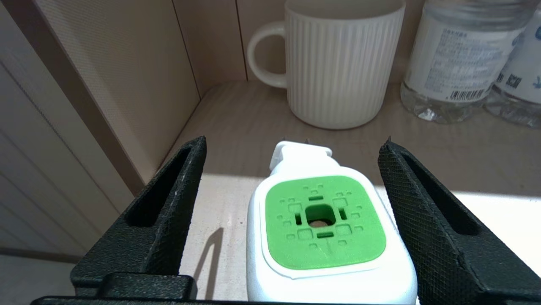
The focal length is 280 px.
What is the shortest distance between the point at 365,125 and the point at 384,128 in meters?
0.02

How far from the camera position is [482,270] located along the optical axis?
6.3 centimetres

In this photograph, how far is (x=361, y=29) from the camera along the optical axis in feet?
0.62

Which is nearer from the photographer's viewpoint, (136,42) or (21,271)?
(136,42)

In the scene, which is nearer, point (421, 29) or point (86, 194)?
point (421, 29)

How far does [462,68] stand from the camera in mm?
207

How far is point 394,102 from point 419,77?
0.04m

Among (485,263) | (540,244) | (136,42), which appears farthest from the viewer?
(136,42)

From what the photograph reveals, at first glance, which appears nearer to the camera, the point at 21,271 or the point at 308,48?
the point at 308,48

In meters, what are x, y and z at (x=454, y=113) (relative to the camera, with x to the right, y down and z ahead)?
(0.158, -0.037, 0.234)

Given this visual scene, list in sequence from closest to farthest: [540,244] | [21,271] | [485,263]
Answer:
[485,263], [540,244], [21,271]

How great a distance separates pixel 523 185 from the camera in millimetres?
189

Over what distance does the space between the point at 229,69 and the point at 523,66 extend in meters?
0.27

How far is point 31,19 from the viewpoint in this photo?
131 millimetres

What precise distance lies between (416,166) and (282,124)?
0.17m

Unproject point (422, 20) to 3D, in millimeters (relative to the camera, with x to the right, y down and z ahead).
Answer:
(121, -108, 218)

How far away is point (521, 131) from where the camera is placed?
0.751 feet

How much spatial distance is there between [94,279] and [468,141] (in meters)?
0.27

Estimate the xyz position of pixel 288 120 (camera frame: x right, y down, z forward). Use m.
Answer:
(0.017, -0.035, 0.267)

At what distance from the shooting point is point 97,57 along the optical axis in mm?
163

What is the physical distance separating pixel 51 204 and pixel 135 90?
0.75 m

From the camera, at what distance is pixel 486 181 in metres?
0.20

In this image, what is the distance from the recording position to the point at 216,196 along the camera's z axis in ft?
0.66
